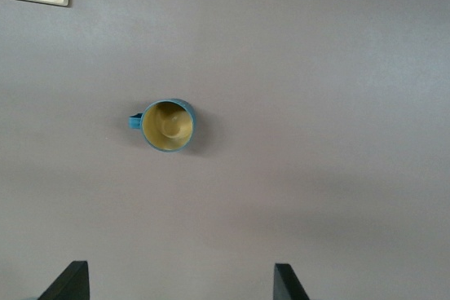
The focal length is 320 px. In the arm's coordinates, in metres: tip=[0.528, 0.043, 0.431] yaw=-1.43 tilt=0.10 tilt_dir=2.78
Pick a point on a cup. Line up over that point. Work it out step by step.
Cup: pixel (167, 121)
Spot straight below the gripper: (208, 140)
Gap right in the image ≈ -0.075 m
Gap up in the image ≈ 0.035 m
Image right, in the arm's axes = (cos(yaw), sin(yaw)) = (cos(-1.43), sin(-1.43)) = (0.140, -0.990)
Image up, in the arm's axes = (-sin(yaw), cos(yaw)) = (0.990, 0.140)
Move = gap right × image right + gap up × image up = -0.075 × (0.140, -0.990) + 0.035 × (0.990, 0.140) = (0.024, 0.079) m
Target = tip + move = (0.528, 0.043) + (0.024, 0.079) = (0.552, 0.122) m
Length of the move = √(0.024² + 0.079²) = 0.083 m
Lined up before moving (within 0.02 m)? 0.083 ≥ 0.02, so no
